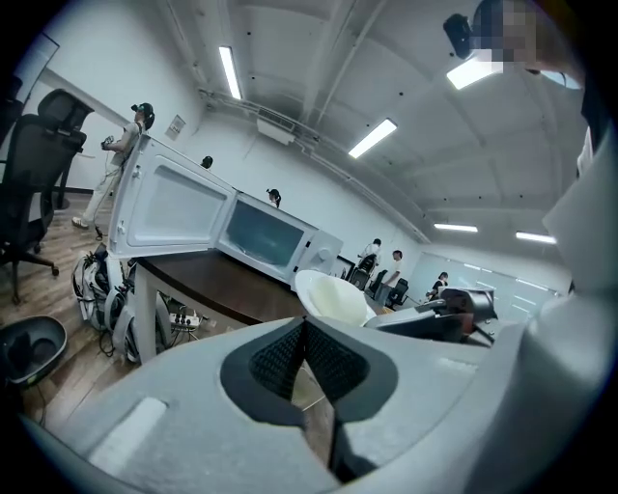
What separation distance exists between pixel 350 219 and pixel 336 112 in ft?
8.998

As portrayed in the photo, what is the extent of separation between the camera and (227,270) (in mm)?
439

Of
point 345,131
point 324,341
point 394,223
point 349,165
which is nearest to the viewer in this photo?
point 324,341

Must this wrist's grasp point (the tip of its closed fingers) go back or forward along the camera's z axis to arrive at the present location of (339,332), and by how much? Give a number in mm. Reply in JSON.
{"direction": "back", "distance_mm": 29}

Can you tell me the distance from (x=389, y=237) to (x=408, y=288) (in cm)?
195.3

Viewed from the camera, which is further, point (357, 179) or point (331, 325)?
point (357, 179)

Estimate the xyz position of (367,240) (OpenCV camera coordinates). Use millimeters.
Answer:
(1813, -173, 4277)

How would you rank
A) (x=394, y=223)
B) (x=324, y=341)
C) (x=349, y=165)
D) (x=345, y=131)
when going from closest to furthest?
(x=324, y=341) < (x=345, y=131) < (x=349, y=165) < (x=394, y=223)

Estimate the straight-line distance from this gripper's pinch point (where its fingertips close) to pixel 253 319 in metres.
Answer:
0.253

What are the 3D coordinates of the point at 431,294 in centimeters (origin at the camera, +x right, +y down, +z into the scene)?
(333.8, 131.9, 316.6)

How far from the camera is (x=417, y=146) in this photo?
231.8cm

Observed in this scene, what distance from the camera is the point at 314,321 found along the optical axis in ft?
0.316

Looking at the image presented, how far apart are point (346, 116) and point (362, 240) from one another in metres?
3.294

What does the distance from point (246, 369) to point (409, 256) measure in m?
5.835

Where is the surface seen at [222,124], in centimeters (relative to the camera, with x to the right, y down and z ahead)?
(-236.4, -336.8, 298.8)

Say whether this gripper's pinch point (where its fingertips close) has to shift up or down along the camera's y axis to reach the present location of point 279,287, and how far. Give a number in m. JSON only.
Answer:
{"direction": "down", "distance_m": 0.098}

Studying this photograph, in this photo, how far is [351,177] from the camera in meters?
3.509

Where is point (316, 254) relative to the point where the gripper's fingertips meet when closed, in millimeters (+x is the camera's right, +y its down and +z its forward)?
(20, -26, 396)

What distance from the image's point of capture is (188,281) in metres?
0.282

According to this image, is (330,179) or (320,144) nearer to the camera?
(320,144)

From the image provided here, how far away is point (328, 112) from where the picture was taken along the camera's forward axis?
255.4 centimetres

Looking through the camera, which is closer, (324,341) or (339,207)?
(324,341)

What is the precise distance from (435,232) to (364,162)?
3723mm

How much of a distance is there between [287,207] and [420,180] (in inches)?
146.21

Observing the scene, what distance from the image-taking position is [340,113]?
2478 millimetres

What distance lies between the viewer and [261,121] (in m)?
2.771

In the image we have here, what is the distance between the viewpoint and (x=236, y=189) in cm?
47.2
